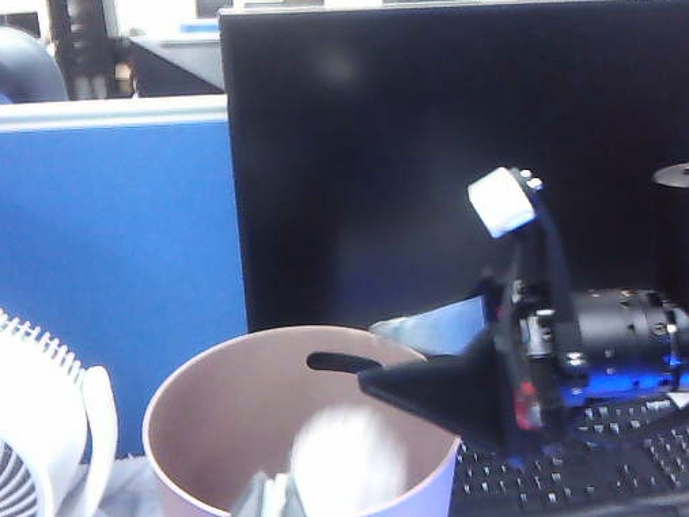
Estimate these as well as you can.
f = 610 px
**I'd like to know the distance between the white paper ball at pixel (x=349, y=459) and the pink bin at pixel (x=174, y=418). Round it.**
Around 15 cm.

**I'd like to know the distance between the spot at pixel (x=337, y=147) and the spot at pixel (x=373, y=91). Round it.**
Around 6 cm.

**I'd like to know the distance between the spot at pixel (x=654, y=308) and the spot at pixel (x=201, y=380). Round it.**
Around 31 cm.

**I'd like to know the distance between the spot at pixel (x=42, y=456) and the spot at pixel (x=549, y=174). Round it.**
Around 51 cm.

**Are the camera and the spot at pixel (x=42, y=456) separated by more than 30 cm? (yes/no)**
Yes.

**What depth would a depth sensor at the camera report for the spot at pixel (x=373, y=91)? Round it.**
Its depth is about 54 cm.

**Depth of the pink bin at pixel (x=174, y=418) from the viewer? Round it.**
It's roughly 44 cm from the lens.

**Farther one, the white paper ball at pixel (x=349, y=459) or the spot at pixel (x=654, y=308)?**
The white paper ball at pixel (x=349, y=459) sits farther back.

